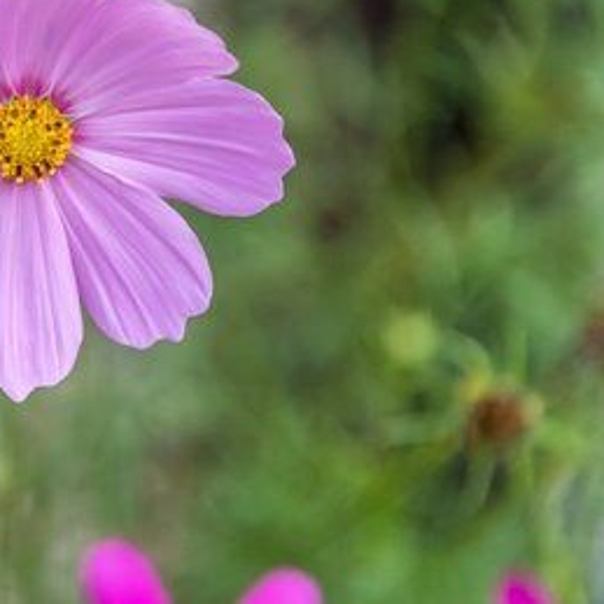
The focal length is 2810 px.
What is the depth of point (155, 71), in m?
0.385
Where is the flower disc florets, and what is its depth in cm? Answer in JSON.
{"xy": [26, 138], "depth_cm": 40.6}
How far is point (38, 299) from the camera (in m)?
0.402
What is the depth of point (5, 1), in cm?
37.3
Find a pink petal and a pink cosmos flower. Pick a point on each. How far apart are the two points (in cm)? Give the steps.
Pink petal: pixel (15, 297), depth ≈ 40.2 cm
Pink cosmos flower: pixel (33, 166), depth ≈ 41.1 cm
Gap in the image plane ≈ 1.9 cm
Depth gap = 41.1 - 40.2 = 0.9 cm
Distance = √(gap in the image plane² + depth gap²) = √(1.9² + 0.9²) = 2.1 cm
